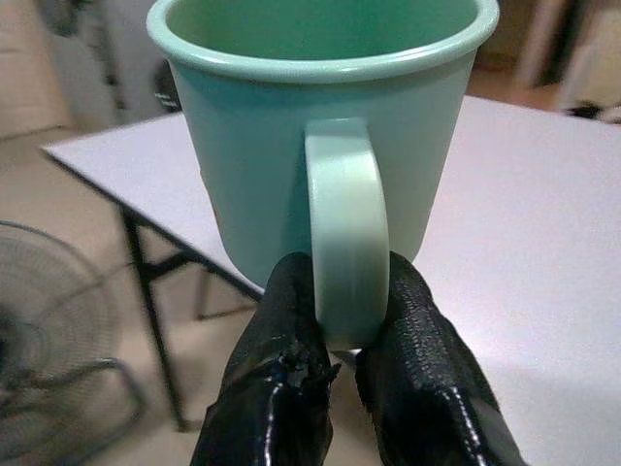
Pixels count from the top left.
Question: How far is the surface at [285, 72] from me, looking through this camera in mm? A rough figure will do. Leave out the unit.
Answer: 71

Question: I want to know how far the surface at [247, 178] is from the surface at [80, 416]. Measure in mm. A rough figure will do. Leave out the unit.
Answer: 1015

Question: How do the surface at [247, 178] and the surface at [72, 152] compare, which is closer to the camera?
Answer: surface at [247, 178]

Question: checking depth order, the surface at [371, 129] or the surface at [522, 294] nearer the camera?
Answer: surface at [371, 129]

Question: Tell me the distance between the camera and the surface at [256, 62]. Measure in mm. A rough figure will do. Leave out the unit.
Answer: 73

